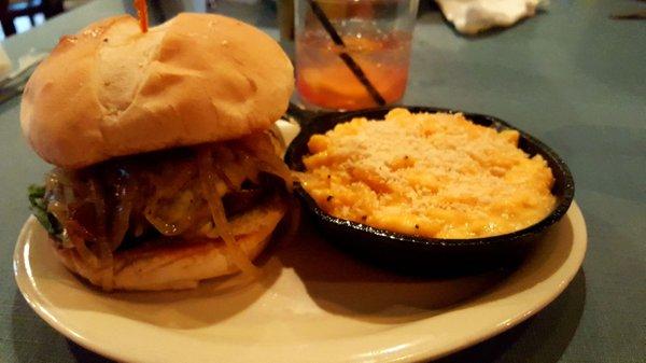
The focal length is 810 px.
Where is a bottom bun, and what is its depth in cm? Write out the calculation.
Position in the image: (182, 255)
Edges: (68, 268), (283, 214)
Size in the image = sqrt((283 - 68)^2 + (268 - 214)^2) = 222 px
True size ≈ 9.7 cm
Distance from the camera = focal length * true size / size in the image = 810 * 9.7 / 222 = 35.4 cm
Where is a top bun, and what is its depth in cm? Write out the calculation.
Position in the image: (154, 88)
Edges: (20, 110), (290, 65)
Size in the image = sqrt((290 - 20)^2 + (110 - 65)^2) = 274 px
True size ≈ 11.8 cm
Distance from the camera = focal length * true size / size in the image = 810 * 11.8 / 274 = 34.9 cm
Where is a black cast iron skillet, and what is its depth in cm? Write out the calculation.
Position in the image: (425, 247)
Edges: (296, 186), (544, 232)
Size in the image = sqrt((544 - 296)^2 + (232 - 186)^2) = 252 px
True size ≈ 11.0 cm
Distance from the camera = focal length * true size / size in the image = 810 * 11.0 / 252 = 35.4 cm
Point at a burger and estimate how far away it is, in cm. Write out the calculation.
Position in the image: (158, 149)
Edges: (120, 289), (197, 15)
Size in the image = sqrt((197 - 120)^2 + (289 - 15)^2) = 285 px
True size ≈ 12.5 cm
Distance from the camera = focal length * true size / size in the image = 810 * 12.5 / 285 = 35.5 cm
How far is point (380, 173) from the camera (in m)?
0.380
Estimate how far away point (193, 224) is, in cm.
36.0
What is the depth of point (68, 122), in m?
0.340
